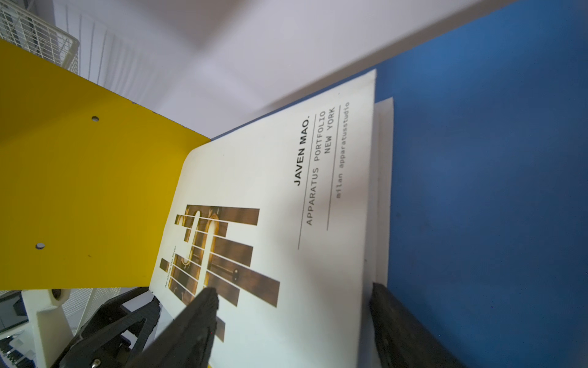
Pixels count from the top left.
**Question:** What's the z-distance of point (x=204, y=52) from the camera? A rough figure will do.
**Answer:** 30 cm

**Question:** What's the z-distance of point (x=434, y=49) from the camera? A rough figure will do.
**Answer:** 12 cm

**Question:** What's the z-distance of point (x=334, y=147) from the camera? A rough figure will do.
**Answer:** 11 cm

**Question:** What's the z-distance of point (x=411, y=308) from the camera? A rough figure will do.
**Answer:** 9 cm

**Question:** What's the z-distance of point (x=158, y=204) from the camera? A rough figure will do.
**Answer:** 26 cm

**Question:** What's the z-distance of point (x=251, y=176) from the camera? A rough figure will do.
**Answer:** 16 cm

